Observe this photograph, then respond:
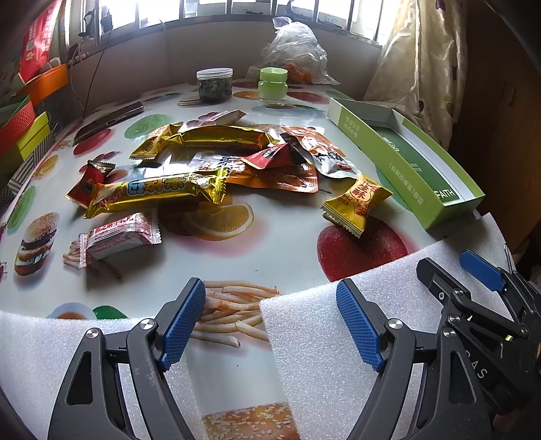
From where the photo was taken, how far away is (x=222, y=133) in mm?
206

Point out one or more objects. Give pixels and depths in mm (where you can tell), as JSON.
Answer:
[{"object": "green-lidded jar", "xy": [273, 84], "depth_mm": 304}, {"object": "long gold bar", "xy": [158, 193], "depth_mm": 142}, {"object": "pink-white packet", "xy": [118, 237], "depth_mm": 118}, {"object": "clear plastic bag", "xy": [294, 47]}, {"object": "yellow packet", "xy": [356, 202], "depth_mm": 151}, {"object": "dark jar", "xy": [214, 84], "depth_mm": 308}]

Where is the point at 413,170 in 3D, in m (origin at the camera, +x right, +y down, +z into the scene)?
(0.144, -0.057, 0.165)

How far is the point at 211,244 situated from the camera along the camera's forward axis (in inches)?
5.54

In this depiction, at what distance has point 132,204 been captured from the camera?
14.2 centimetres

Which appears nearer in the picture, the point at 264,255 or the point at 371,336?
the point at 371,336

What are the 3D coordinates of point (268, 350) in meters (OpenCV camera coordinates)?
(0.000, 0.068, 0.100)

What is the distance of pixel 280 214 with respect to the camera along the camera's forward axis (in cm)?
16.2

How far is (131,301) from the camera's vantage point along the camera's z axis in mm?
108

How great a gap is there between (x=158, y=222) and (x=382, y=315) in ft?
0.527

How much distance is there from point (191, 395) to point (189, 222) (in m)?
0.119

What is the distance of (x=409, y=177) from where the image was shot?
0.567ft

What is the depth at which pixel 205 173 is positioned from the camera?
0.160 metres

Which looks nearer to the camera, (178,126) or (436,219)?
(436,219)

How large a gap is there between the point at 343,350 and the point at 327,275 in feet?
0.169

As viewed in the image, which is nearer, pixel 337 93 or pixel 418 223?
pixel 418 223

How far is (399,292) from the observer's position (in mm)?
119

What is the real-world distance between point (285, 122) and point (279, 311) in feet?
0.853
